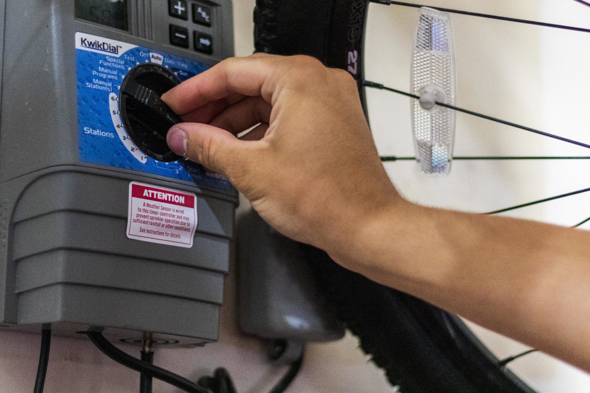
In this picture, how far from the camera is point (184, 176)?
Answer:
about 52.6 cm
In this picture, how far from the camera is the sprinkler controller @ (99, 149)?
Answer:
about 49.5 cm
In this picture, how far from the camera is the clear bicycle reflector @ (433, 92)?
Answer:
about 59.2 cm
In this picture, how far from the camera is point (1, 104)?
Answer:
about 52.9 cm
